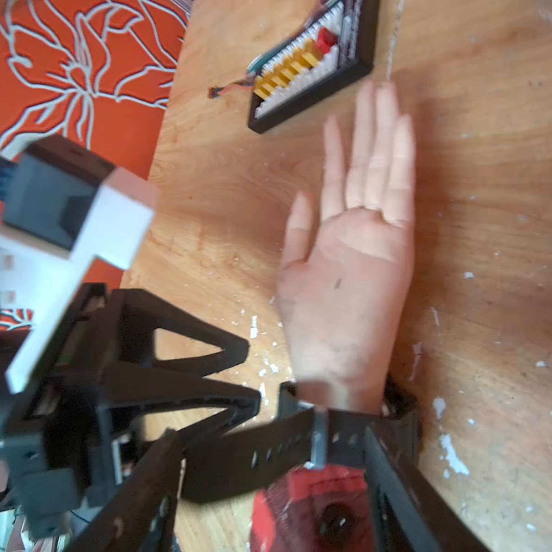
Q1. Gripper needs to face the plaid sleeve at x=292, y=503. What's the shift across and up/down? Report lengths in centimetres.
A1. Right by 0.8 cm, down by 5.7 cm

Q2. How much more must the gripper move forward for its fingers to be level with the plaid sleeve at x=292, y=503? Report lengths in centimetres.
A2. 1.5 cm

